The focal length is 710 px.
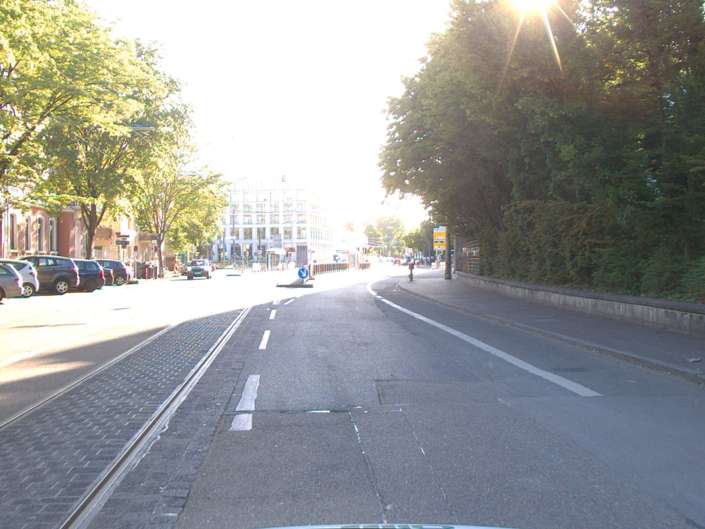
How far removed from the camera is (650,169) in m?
17.1

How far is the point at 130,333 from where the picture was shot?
50.4ft

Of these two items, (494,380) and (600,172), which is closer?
(494,380)

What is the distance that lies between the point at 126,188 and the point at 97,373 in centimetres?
3343

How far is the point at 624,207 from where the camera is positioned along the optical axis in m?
16.9

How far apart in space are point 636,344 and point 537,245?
13.4 meters

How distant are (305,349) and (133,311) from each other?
38.1 ft

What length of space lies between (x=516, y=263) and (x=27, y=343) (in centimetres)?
2192

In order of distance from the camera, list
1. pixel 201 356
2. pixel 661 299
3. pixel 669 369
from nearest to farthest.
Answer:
pixel 669 369 → pixel 201 356 → pixel 661 299

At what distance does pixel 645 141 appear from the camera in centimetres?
1513

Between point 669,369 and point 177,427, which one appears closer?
point 177,427

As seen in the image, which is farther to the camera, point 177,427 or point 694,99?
point 694,99

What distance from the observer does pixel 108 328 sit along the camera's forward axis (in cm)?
1675

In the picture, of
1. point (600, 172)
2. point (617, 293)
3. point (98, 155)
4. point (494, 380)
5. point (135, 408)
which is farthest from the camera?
point (98, 155)

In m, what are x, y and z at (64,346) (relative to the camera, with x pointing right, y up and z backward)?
(-5.36, -1.45, -13.31)

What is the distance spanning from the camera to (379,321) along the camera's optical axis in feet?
58.8

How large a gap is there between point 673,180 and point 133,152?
3156 cm

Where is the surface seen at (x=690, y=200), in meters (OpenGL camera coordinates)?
(6.93, 1.25, -14.50)

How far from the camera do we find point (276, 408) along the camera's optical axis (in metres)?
7.63

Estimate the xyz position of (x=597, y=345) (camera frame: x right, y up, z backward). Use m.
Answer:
(4.40, -1.39, -12.73)

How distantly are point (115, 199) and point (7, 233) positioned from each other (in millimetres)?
7993

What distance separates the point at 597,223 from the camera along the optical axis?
65.0ft

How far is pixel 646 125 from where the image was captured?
49.1ft
